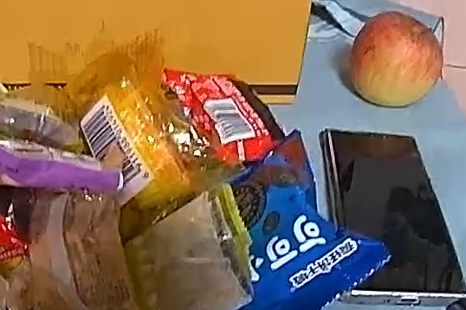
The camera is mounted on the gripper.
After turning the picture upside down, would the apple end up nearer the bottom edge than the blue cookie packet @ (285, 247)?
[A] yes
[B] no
A
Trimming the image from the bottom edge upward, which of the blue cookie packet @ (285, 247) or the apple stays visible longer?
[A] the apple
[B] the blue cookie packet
A
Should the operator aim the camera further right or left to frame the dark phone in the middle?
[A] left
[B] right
B
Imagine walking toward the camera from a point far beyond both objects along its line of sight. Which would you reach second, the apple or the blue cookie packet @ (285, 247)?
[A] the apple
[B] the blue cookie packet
B
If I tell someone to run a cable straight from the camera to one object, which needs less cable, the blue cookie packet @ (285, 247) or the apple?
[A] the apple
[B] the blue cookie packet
B
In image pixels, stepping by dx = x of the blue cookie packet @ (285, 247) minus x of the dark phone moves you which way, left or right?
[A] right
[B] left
B
